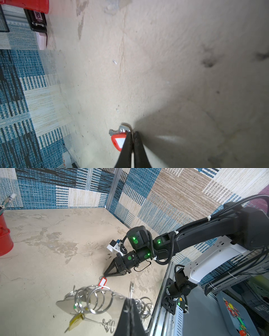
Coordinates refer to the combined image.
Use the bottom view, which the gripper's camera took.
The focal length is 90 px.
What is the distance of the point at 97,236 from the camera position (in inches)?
21.42

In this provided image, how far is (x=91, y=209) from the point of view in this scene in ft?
2.38

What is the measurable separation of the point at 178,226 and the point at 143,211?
28.6cm

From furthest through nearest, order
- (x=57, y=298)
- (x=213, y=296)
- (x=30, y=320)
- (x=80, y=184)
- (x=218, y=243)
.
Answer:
(x=213, y=296)
(x=80, y=184)
(x=218, y=243)
(x=57, y=298)
(x=30, y=320)

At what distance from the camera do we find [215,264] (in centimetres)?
33.0

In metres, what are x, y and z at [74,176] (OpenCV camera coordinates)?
(-0.315, -0.393, 0.547)

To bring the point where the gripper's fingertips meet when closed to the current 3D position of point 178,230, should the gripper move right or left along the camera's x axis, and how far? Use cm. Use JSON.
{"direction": "right", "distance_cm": 16.5}

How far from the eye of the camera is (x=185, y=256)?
0.71 meters

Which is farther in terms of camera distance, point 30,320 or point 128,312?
point 30,320

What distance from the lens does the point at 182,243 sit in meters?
0.30

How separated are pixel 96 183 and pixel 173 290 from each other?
808 millimetres

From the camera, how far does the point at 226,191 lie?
19.65 inches

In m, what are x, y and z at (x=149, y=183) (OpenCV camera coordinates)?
(0.146, -0.437, 0.669)

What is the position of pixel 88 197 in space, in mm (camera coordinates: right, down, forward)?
(-299, -359, 699)

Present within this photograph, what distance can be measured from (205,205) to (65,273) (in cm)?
78.4

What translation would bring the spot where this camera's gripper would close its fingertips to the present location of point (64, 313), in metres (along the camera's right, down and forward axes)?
(-0.177, 0.117, 0.169)

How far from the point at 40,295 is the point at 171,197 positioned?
30.91 inches

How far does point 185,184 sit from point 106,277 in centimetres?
66.9

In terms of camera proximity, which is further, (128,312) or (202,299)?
(202,299)

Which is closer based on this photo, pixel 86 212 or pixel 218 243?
pixel 218 243

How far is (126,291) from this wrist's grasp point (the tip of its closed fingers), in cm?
32.4

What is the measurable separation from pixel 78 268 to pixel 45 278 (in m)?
0.10

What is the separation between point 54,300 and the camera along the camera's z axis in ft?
0.89

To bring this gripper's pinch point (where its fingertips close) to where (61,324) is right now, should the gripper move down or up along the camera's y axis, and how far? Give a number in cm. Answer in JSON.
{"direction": "down", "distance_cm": 13.3}

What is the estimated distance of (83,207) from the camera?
0.72 meters

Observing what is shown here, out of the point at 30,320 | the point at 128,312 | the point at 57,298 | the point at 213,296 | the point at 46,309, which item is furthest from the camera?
the point at 213,296

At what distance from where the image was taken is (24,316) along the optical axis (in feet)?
0.74
